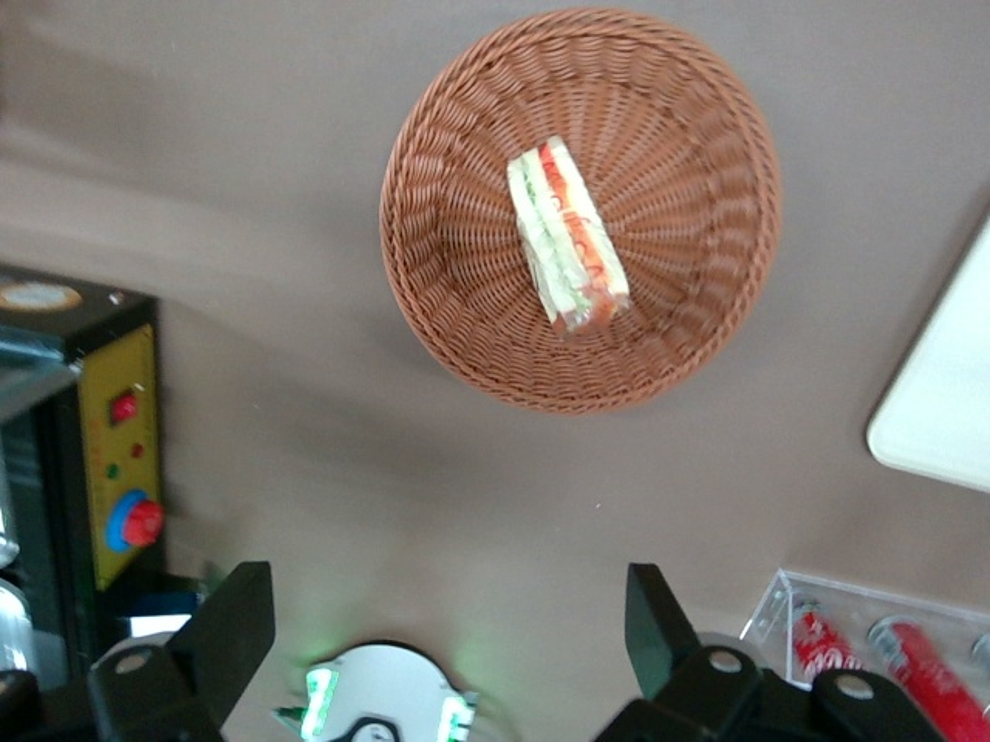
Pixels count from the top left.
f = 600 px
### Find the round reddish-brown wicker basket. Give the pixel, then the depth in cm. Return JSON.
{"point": [450, 309], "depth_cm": 50.2}

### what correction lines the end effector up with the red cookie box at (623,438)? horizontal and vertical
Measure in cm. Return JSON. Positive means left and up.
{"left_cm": null, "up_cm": null}

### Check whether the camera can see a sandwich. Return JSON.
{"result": true}

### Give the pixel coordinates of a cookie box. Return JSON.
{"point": null}

